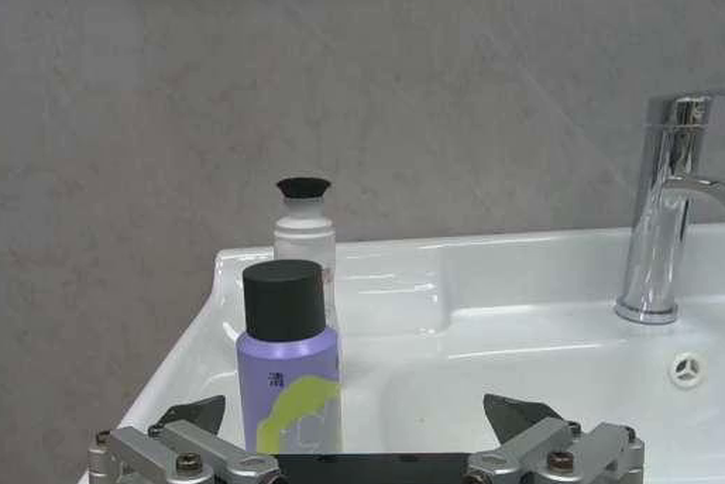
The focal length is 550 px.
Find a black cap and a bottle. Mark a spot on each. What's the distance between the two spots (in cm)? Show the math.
Black cap: pixel (282, 288), depth ≈ 20.8 cm
Bottle: pixel (288, 361), depth ≈ 20.6 cm
Gap across the image ≈ 2.8 cm
Depth gap = 20.8 - 20.6 = 0.2 cm
Total distance = sqrt(gap across the image^2 + depth gap^2) = sqrt(2.8^2 + 0.2^2) = 2.8 cm
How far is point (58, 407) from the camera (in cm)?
57.0
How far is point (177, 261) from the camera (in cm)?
53.2
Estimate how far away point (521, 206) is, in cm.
52.5
